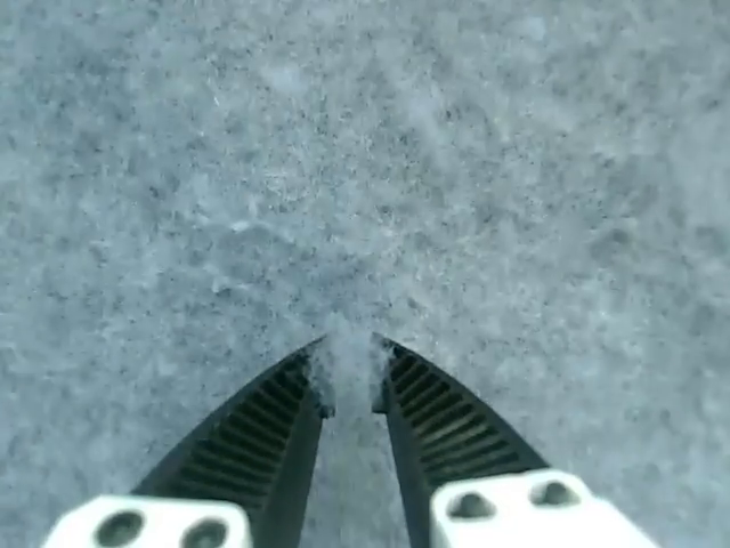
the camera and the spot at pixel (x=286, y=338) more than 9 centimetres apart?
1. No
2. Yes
2
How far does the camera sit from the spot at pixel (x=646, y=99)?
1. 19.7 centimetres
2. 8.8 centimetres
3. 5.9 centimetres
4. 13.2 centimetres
4
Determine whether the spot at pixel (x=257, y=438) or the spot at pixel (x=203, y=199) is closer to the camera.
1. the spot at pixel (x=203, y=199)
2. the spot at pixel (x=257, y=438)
2
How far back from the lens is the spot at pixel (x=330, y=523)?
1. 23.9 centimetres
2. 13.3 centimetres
2
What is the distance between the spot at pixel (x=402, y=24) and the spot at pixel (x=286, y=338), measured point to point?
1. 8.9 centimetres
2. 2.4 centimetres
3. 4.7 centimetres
1
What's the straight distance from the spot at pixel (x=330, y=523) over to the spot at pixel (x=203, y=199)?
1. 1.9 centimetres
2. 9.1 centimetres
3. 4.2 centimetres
2
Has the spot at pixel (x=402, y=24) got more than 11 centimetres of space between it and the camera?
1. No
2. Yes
2
